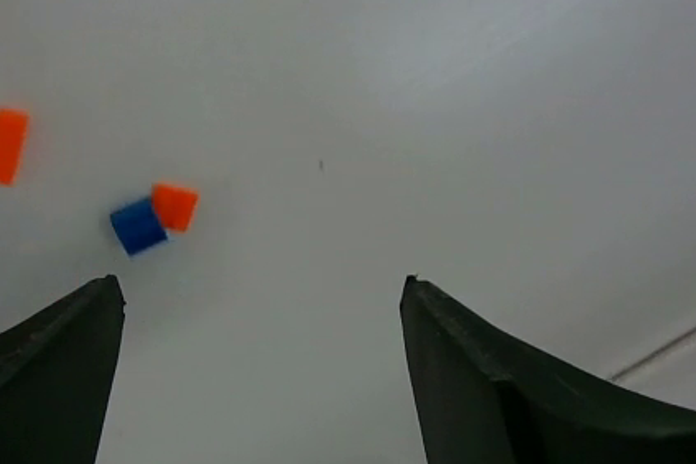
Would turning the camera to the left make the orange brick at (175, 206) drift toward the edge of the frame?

No

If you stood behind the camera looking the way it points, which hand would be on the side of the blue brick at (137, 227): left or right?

Left

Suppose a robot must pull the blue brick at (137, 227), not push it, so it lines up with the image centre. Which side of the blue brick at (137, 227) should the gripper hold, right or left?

Right

